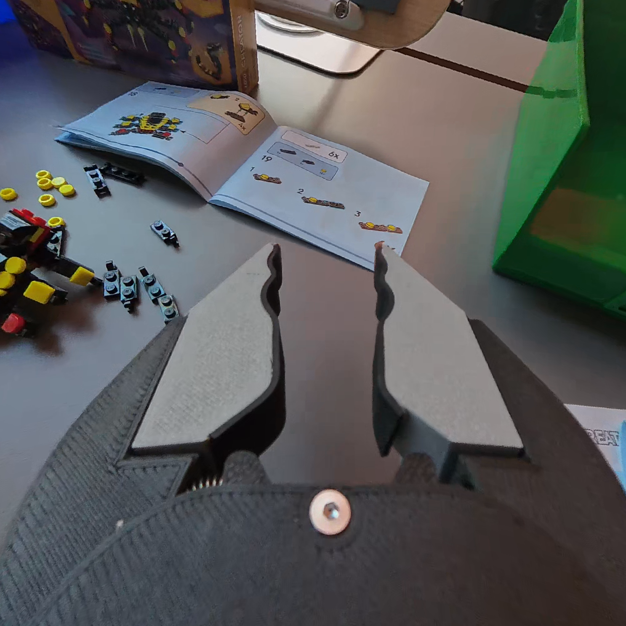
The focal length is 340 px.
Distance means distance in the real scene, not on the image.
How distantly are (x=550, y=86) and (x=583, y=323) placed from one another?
16.9cm

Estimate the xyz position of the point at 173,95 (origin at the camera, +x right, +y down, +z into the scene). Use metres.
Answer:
(-0.114, -0.180, 0.266)

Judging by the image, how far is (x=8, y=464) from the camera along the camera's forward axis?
0.152 meters

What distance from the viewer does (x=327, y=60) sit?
0.331m

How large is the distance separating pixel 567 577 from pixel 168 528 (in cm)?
5.4

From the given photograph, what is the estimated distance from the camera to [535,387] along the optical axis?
0.243 ft

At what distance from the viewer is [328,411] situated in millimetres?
170

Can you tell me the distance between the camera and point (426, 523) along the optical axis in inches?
2.03

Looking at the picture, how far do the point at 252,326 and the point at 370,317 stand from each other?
116 millimetres

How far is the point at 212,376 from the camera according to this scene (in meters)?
0.079

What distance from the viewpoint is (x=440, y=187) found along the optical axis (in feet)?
0.839

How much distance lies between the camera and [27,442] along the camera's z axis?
0.156 m

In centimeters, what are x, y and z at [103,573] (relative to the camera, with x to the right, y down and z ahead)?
(-2.7, 3.3, 4.9)

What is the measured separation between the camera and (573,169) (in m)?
0.278

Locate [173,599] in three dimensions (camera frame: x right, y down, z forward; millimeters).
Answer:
(-17, 35, 46)

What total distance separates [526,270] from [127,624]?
0.690 feet

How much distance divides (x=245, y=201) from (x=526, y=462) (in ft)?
0.680
